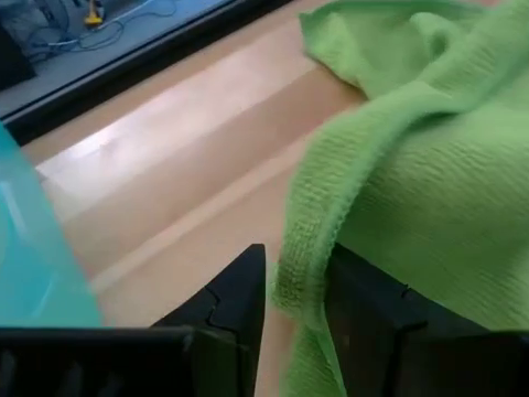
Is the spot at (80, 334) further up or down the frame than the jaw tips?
down
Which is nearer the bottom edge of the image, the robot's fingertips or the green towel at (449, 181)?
the robot's fingertips
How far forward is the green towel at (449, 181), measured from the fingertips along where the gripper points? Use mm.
9 mm
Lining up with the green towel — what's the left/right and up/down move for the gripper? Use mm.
49 mm to the right / 24 mm up
